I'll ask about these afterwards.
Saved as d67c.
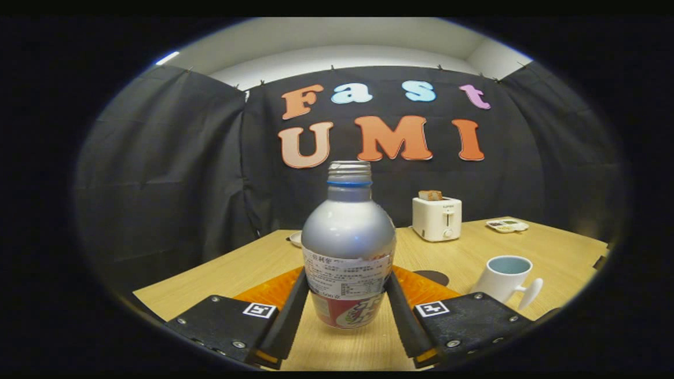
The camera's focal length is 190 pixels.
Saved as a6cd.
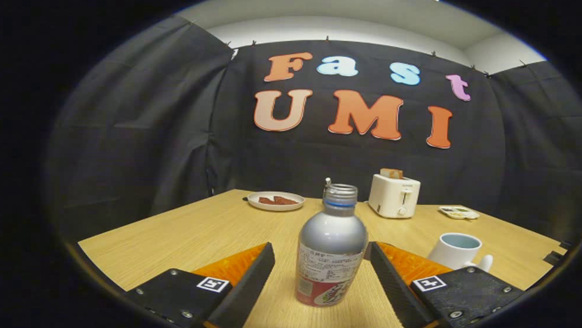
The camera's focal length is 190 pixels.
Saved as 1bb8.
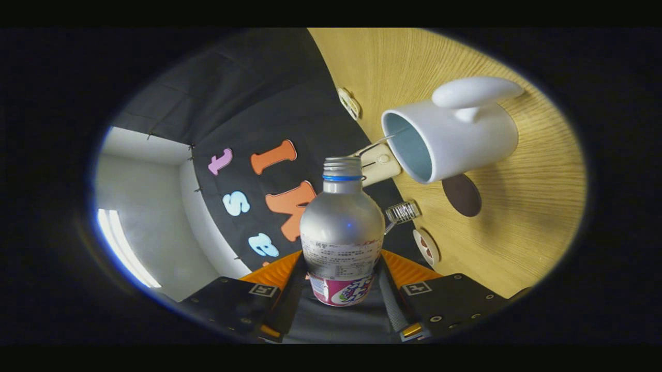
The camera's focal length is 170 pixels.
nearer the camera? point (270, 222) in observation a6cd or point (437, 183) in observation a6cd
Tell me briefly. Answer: Point (270, 222) in observation a6cd, I think.
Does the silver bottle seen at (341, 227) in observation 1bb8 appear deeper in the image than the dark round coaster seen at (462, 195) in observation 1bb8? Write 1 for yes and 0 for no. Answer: 0
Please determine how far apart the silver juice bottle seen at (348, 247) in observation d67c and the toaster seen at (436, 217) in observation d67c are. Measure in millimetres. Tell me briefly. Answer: Just about 529 mm.
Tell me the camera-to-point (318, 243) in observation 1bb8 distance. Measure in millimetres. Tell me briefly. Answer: Its depth is about 103 mm.
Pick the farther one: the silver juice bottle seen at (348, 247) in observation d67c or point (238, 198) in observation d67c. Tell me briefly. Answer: It would be point (238, 198) in observation d67c.
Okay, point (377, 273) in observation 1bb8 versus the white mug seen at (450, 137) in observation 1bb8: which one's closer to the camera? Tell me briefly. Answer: The white mug seen at (450, 137) in observation 1bb8, by the look of it.
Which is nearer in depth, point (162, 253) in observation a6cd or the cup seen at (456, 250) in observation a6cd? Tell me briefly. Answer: the cup seen at (456, 250) in observation a6cd
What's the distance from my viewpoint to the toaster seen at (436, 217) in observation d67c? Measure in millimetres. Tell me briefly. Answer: It's roughly 526 mm from the lens.
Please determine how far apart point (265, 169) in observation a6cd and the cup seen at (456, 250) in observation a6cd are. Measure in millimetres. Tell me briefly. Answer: Around 955 mm.
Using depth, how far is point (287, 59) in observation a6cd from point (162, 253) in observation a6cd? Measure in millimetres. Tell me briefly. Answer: Straight line: 1183 mm.
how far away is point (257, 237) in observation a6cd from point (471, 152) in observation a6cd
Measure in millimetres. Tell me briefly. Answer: Straight line: 1165 mm.
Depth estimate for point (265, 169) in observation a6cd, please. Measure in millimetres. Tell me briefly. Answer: Close to 1038 mm.
